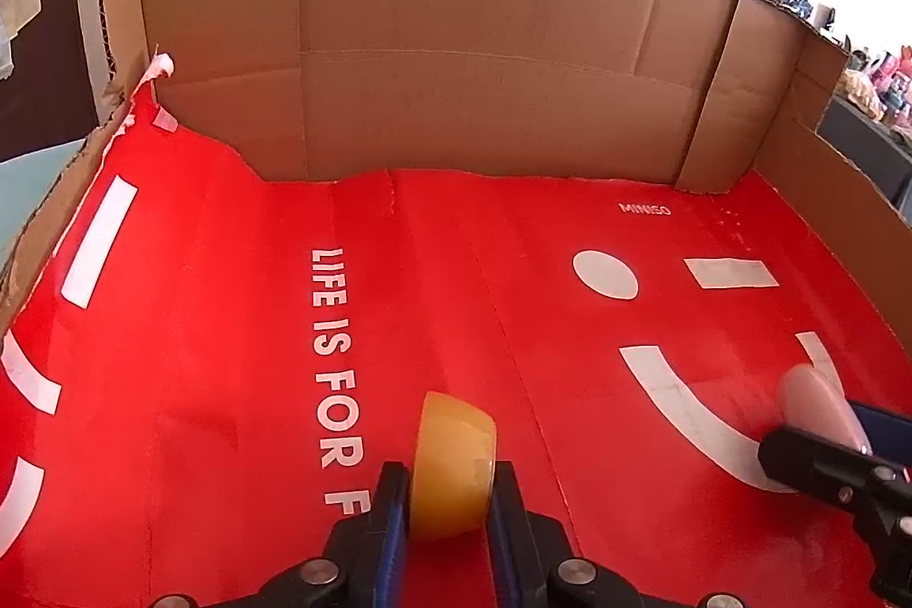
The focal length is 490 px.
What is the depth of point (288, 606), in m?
0.07
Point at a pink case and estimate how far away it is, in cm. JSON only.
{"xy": [816, 403], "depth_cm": 13.0}
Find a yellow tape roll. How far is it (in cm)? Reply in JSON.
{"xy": [453, 467], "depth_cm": 10.5}
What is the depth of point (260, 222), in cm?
19.5
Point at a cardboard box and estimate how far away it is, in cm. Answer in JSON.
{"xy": [489, 48], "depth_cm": 18.8}
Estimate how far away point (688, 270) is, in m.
0.22
